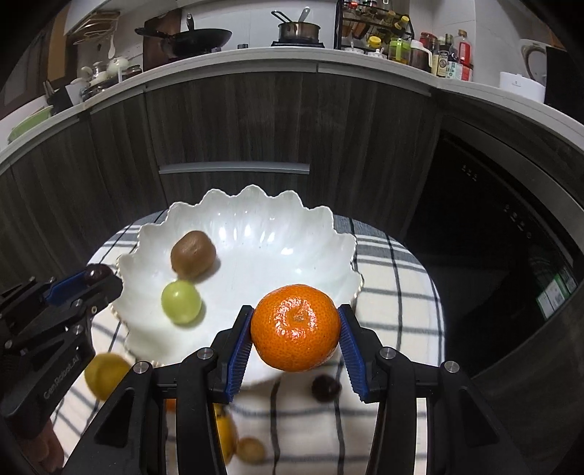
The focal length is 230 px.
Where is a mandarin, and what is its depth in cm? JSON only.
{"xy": [295, 322], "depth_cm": 9.7}
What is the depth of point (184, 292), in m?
0.221
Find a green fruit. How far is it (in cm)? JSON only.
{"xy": [181, 299], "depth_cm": 21.6}
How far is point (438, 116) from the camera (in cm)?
50.4
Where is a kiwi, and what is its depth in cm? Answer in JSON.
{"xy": [193, 254], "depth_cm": 25.8}
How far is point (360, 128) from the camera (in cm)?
60.0
